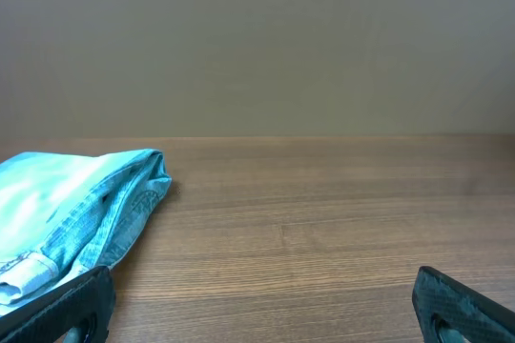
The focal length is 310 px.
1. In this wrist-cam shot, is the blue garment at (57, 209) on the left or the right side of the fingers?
Left.
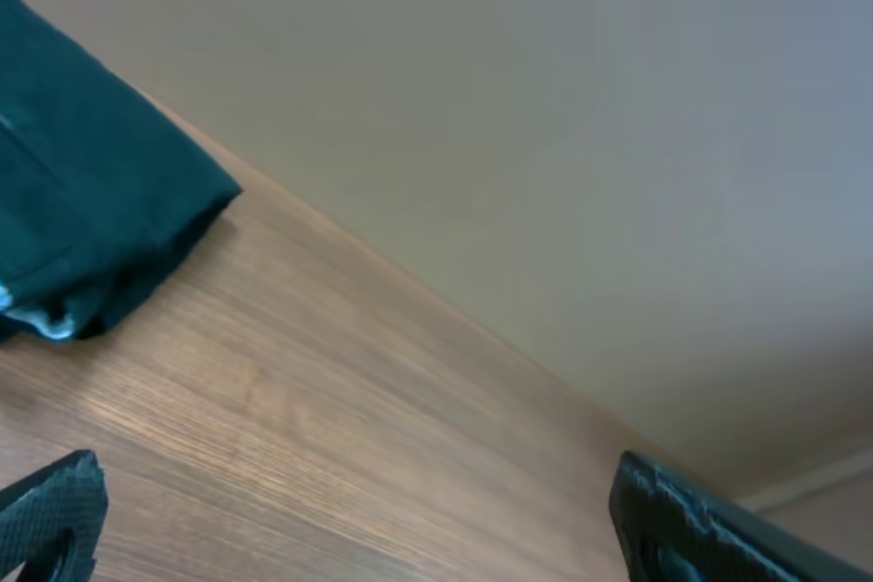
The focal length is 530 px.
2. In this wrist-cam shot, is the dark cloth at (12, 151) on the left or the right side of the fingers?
Left.
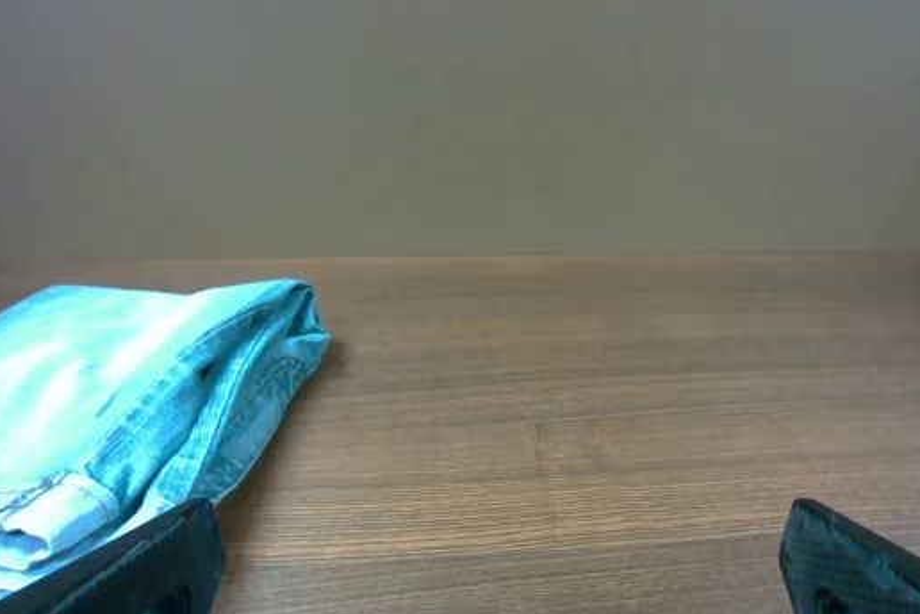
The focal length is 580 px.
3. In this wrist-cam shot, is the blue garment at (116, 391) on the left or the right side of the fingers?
Left.
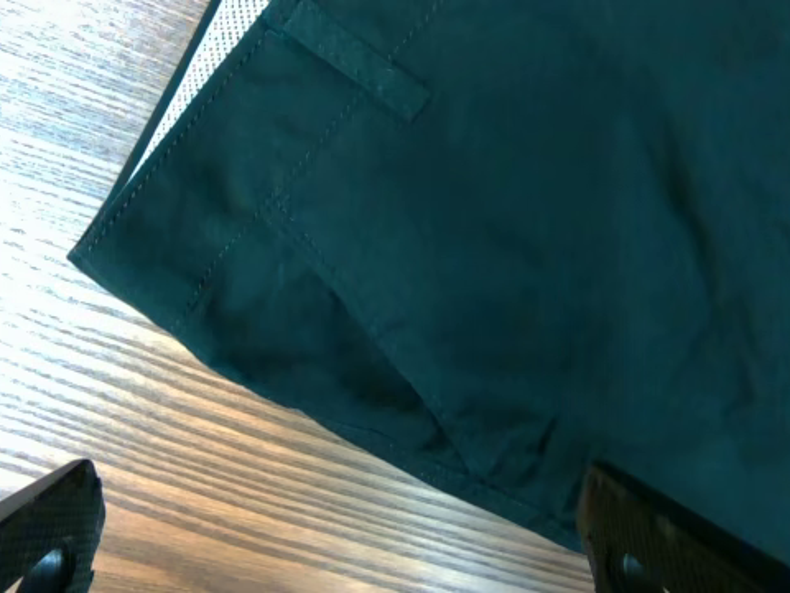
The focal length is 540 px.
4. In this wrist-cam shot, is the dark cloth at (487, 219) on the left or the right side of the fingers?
Right.
